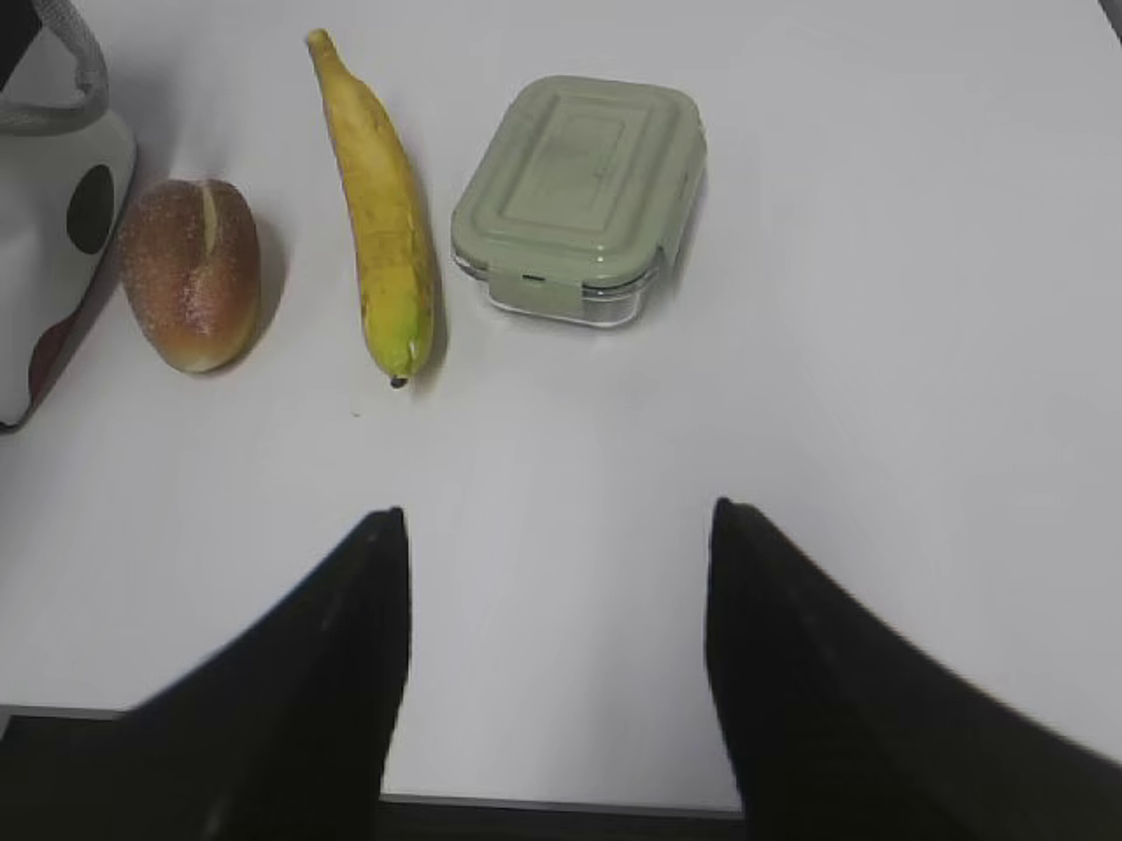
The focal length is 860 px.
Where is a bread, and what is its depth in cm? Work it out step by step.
Position in the image: (188, 232)
Opposite edges: (179, 181), (205, 370)
Size in the image = sqrt((205 - 179)^2 + (370 - 181)^2) = 191 px
True size ≈ 9.9 cm
Distance = focal length * true size / size in the image = 860 * 9.9 / 191 = 44.6 cm
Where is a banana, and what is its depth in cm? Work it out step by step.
Position in the image: (395, 261)
Opposite edges: (350, 210), (420, 196)
Size in the image = sqrt((420 - 350)^2 + (210 - 196)^2) = 71 px
True size ≈ 3.8 cm
Distance = focal length * true size / size in the image = 860 * 3.8 / 71 = 46.0 cm
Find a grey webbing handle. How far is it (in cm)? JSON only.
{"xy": [21, 118], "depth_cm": 38.5}
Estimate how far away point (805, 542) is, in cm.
36.4
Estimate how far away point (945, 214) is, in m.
0.466
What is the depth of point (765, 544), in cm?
10.5
